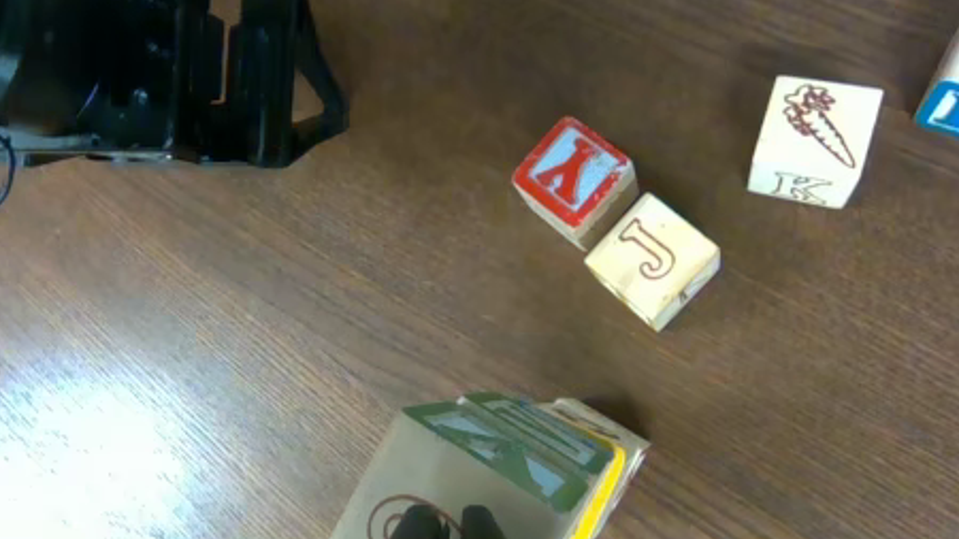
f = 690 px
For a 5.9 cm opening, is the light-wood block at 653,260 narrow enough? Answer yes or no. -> yes
